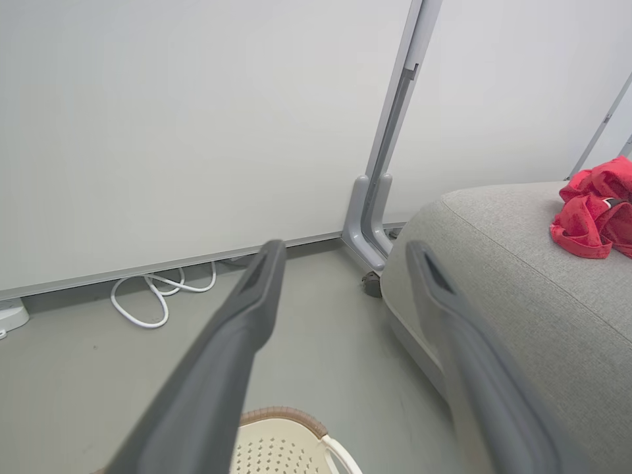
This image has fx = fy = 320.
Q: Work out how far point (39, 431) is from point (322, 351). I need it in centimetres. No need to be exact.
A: 43
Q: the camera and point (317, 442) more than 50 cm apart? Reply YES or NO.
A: NO
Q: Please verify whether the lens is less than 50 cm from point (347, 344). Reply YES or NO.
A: NO
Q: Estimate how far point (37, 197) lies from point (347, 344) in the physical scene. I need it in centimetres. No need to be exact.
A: 56
